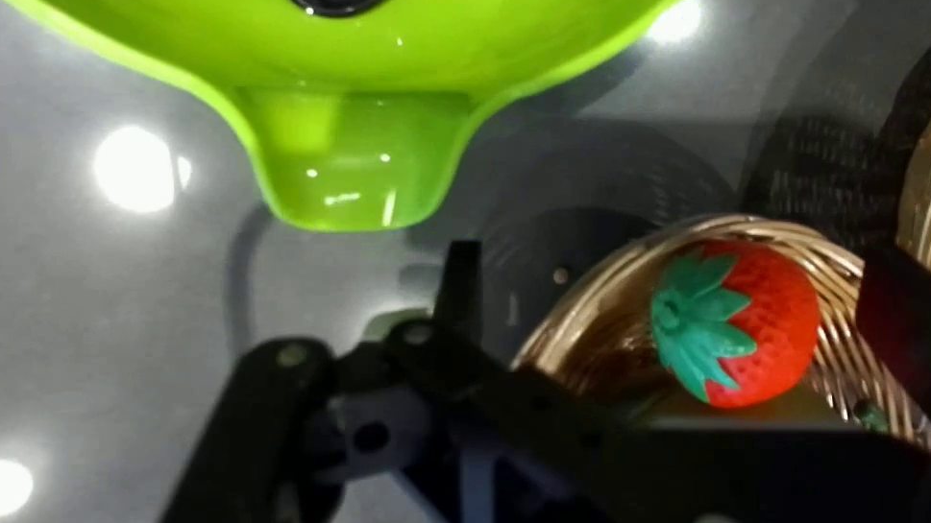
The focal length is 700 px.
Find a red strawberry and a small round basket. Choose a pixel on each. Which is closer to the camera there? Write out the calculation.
Red strawberry: at (734, 299), depth ≈ 17.9 cm
Small round basket: at (610, 374), depth ≈ 23.8 cm
Comparison: 17.9 < 23.8
Closer to the camera: red strawberry
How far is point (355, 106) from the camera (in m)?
0.152
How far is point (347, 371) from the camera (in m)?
0.111
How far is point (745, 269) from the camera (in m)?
0.183
